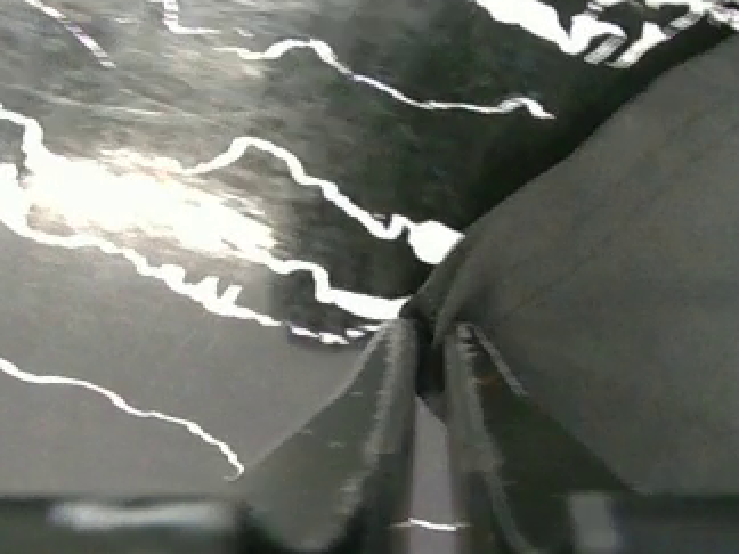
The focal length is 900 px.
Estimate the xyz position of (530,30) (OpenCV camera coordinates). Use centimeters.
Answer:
(2.4, -3.7, 13.1)

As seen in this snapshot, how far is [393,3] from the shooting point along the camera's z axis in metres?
0.130

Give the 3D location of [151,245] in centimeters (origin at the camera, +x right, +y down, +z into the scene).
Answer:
(-3.5, -0.5, 14.8)

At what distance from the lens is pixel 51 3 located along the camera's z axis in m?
0.132

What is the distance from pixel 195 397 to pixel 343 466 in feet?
0.251

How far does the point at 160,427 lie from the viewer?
0.164 m

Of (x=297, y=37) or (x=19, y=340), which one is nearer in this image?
(x=297, y=37)

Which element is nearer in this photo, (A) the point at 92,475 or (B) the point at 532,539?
(B) the point at 532,539

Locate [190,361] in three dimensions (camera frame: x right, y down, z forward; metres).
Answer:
(-0.031, 0.014, 0.158)

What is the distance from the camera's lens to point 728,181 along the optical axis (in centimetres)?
13.8

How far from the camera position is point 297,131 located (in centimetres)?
13.9

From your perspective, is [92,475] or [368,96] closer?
[368,96]

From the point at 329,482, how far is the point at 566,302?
7.6 cm

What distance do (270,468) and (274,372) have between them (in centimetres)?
6.8

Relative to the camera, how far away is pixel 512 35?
13.2cm

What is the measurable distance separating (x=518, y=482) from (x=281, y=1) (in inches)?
3.17

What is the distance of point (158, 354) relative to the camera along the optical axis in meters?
0.157

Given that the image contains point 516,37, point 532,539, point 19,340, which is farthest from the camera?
point 19,340

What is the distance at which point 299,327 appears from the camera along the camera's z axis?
154 millimetres

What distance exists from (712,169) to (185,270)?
0.087 meters

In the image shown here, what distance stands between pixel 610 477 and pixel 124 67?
0.093 meters

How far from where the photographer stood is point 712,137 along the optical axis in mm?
136

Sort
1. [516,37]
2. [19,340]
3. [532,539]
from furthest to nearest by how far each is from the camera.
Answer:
[19,340], [516,37], [532,539]
